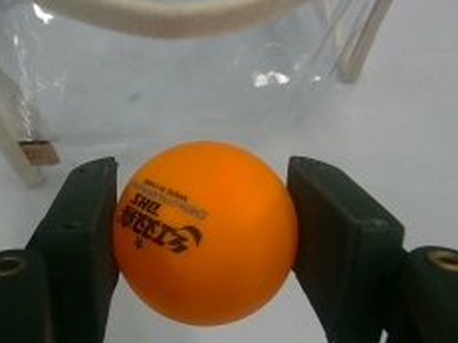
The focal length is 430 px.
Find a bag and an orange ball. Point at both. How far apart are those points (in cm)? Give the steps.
Bag: pixel (117, 60), depth ≈ 31.0 cm
Orange ball: pixel (205, 223), depth ≈ 8.8 cm
Offset across the image ≈ 11.5 cm
Depth offset = 31.0 - 8.8 = 22.2 cm
Total distance = √(offset across the image² + depth offset²) = √(11.5² + 22.2²) = 25.0 cm
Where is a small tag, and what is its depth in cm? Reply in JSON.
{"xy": [40, 149], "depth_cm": 24.9}
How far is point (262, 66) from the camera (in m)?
0.301
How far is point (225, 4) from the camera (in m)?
0.082
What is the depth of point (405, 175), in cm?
28.1
